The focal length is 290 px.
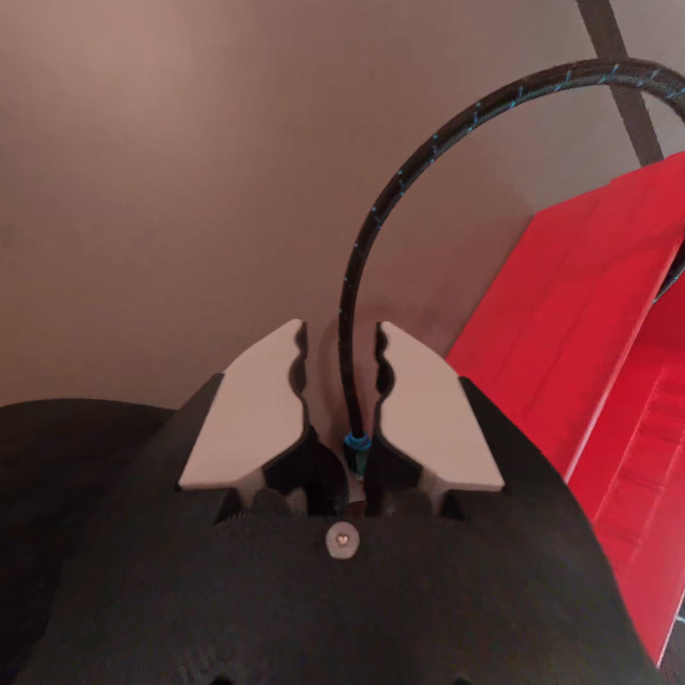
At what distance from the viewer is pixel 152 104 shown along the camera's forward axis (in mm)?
124

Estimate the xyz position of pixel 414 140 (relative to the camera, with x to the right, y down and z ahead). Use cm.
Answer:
(4.6, -13.0, 18.5)

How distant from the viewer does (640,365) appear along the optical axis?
28.5 centimetres

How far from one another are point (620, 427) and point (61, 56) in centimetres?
44.3

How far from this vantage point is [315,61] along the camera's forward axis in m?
0.15

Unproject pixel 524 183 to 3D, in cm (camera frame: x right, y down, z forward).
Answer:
(15.0, -13.1, 23.7)

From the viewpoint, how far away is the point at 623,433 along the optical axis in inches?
10.43

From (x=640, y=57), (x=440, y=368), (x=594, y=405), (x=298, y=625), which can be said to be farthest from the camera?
(x=640, y=57)

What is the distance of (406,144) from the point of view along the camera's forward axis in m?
0.18

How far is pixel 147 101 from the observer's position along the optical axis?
4.85 inches

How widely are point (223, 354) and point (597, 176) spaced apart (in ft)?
1.25

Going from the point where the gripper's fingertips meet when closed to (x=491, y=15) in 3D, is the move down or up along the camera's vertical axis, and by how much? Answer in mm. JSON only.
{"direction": "up", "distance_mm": 222}

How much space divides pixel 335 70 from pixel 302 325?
0.486 ft

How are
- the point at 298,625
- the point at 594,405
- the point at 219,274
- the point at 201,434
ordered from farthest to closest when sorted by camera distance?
the point at 219,274, the point at 594,405, the point at 201,434, the point at 298,625

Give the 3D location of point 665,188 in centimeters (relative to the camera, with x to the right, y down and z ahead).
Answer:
(17.7, -8.4, 15.7)

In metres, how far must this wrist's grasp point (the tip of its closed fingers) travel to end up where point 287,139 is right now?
0.10

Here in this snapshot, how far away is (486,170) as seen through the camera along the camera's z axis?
0.709 ft

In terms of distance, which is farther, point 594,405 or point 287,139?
point 287,139

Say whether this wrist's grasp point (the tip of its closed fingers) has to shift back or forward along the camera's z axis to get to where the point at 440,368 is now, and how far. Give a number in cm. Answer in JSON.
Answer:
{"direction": "back", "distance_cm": 4.8}

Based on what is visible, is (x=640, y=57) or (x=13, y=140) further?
(x=640, y=57)

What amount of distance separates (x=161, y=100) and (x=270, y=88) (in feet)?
0.17

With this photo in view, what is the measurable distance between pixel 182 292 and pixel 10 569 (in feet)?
0.39

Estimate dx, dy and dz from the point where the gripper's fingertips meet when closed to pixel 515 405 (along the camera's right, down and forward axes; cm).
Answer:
(8.8, 4.0, 0.1)

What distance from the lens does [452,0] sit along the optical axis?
0.19 meters

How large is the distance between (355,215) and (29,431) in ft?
0.58

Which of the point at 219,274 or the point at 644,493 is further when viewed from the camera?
the point at 644,493

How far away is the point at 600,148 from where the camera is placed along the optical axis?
0.921 feet
